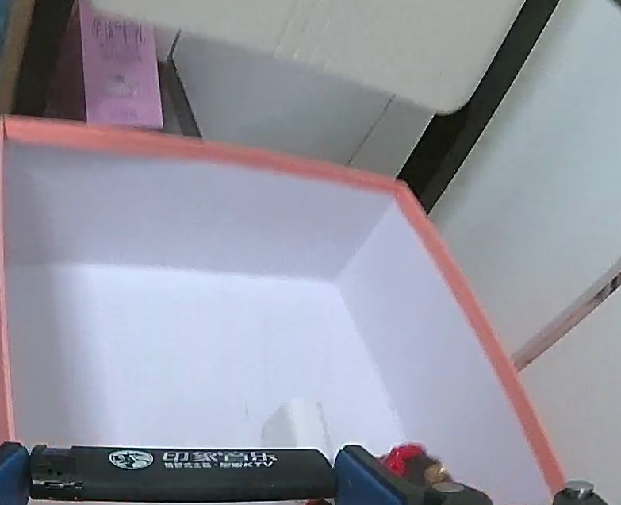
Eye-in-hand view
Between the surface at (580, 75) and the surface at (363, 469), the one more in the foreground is the surface at (363, 469).
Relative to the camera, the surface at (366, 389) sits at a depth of 45.6 cm.
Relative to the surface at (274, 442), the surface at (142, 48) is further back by 71.9 cm.
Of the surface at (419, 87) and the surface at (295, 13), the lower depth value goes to the surface at (295, 13).
